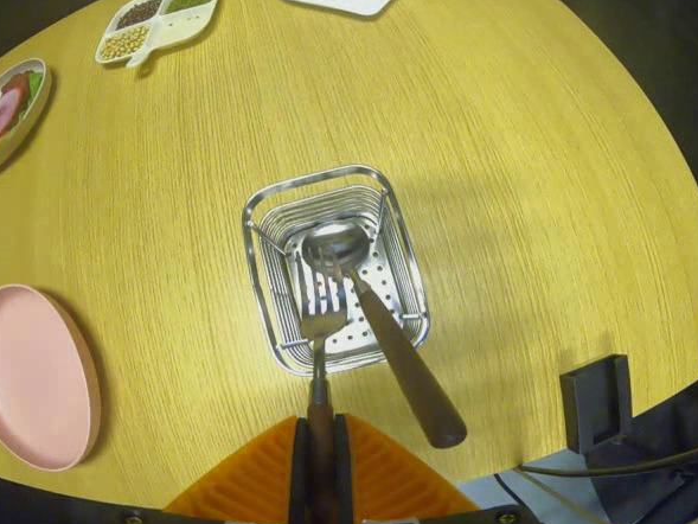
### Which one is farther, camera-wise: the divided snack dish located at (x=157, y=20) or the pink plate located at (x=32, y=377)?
the divided snack dish

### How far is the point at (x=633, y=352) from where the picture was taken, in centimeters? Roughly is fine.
roughly 24 centimeters

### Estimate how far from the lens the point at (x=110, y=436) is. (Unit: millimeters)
roughly 255 millimeters

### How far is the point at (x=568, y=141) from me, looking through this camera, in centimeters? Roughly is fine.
roughly 28 centimeters

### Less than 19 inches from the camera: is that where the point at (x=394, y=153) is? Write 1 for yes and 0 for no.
1

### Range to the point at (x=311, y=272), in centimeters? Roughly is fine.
roughly 26 centimeters

